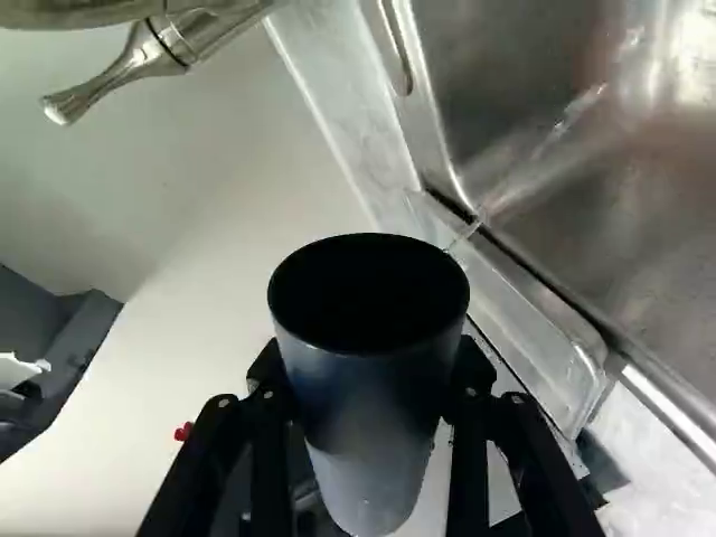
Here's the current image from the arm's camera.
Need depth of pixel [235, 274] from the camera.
~47 centimeters
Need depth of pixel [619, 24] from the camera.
~22 centimeters
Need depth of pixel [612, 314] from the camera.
~18 centimeters
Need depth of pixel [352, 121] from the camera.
~35 centimeters
